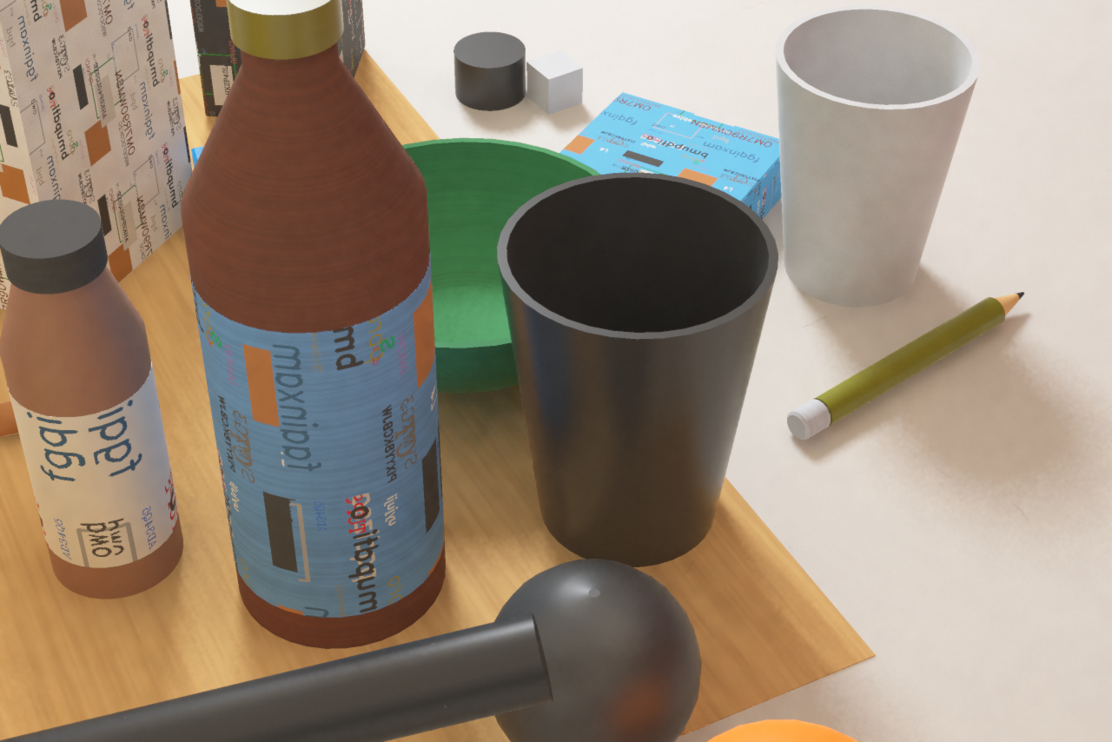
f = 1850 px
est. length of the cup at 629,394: 13 centimetres.
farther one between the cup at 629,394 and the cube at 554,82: The cube.
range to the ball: 52 centimetres.
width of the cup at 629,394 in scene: 8 centimetres.
